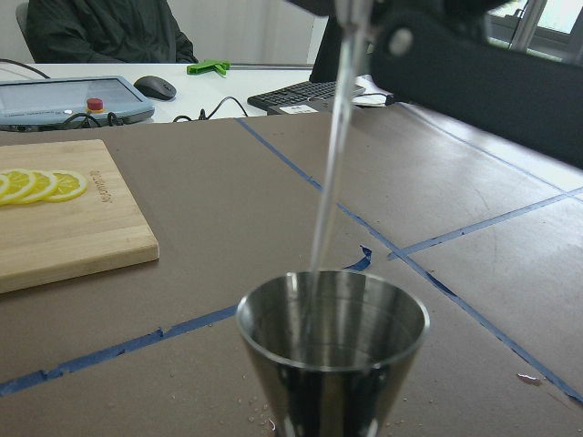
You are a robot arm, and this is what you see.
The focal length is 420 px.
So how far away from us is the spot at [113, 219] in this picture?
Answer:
406 millimetres
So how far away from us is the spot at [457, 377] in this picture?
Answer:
336 millimetres
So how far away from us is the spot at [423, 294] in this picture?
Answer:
417 millimetres
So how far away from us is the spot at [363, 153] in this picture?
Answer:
691 millimetres
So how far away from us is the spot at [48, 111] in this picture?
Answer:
807 millimetres
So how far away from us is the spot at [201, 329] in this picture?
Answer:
336 millimetres
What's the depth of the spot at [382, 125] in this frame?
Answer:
825 millimetres
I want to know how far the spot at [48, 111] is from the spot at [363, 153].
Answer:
600 millimetres
